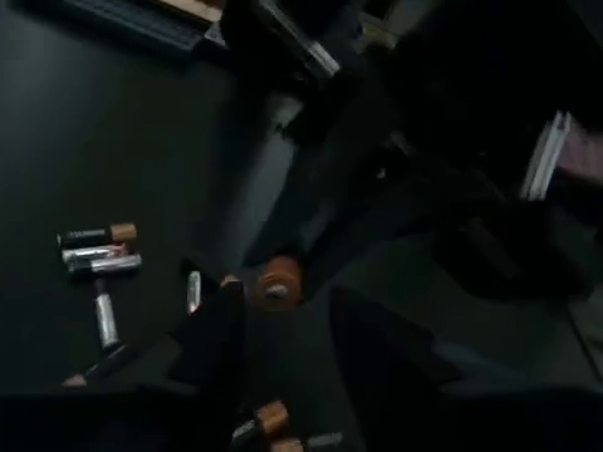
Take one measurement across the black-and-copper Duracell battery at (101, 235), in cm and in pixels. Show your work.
True size ≈ 4.8 cm
Opposite edges: (58, 241), (135, 231)
Apparent size = √((135 - 58)² + (241 - 231)²) = 78 px
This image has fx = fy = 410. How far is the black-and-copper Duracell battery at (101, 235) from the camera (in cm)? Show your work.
Distance = focal length · true size / apparent size = 410 · 4.8 / 78 = 25.2 cm
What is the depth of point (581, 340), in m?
0.373
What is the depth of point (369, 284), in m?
0.331
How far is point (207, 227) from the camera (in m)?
0.316
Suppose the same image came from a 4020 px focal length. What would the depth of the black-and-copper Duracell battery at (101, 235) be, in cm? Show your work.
Distance = focal length · true size / apparent size = 4020 · 4.8 / 78 = 247.4 cm
